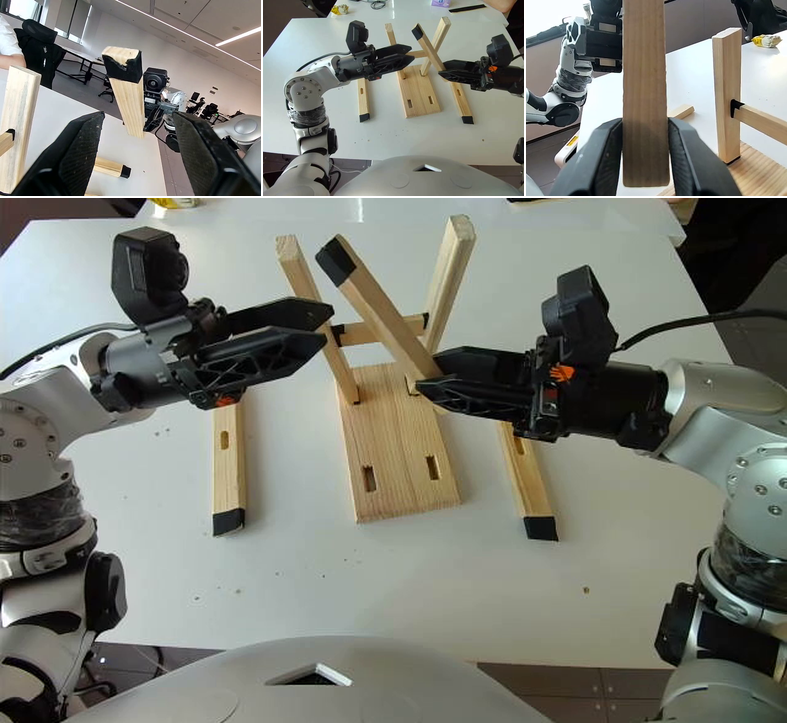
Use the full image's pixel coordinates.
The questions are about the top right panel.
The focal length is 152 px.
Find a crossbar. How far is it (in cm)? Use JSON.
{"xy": [772, 126], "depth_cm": 18.3}
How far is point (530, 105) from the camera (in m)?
0.31
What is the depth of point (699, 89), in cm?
50.8
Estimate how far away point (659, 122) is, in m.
0.10
